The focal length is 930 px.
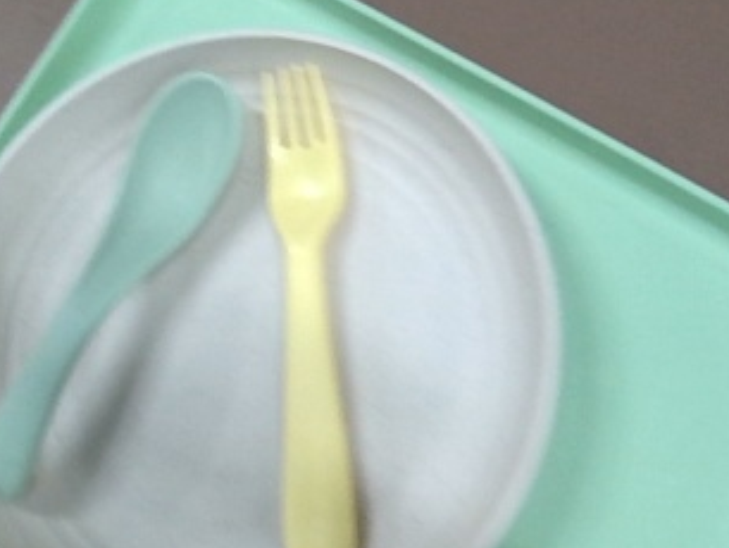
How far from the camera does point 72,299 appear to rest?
11.37 inches

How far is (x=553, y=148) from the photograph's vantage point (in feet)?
0.96

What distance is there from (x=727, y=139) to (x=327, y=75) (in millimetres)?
126

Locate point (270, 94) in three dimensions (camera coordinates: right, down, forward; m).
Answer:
(-0.029, -0.056, 0.299)

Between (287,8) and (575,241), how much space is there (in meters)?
0.13

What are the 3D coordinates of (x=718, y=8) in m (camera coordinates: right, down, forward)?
(0.114, -0.085, 0.297)

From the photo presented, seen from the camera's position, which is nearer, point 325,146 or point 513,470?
point 513,470

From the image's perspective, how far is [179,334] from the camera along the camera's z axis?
0.989 feet

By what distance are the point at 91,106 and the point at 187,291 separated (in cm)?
6.5

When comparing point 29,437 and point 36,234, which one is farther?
point 36,234

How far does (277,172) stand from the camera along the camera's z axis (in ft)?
0.97

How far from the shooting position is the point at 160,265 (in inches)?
11.65

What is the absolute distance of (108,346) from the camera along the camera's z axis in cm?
30.4

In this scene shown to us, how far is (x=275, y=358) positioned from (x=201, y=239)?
47 millimetres

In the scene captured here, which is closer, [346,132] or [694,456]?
[694,456]

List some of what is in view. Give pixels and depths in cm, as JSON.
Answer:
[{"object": "spoon", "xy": [108, 289], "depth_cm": 29.0}, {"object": "plate", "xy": [432, 372], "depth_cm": 28.2}, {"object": "fork", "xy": [315, 349], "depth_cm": 28.3}]

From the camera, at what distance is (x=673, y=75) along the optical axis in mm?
295

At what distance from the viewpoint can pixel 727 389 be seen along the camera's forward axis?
0.875 feet
